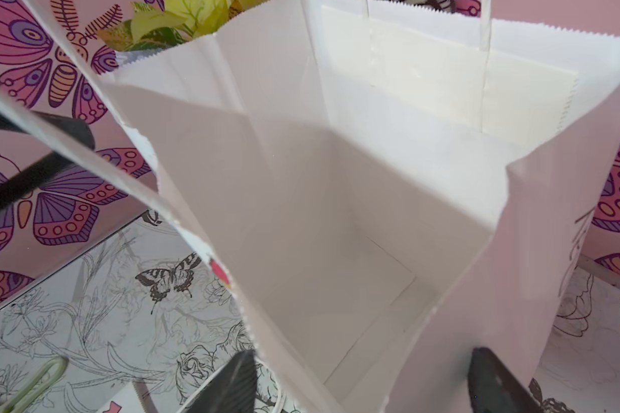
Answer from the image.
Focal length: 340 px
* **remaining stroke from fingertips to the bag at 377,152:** 6.6 inches
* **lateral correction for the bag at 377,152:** right
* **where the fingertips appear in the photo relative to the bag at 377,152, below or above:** below
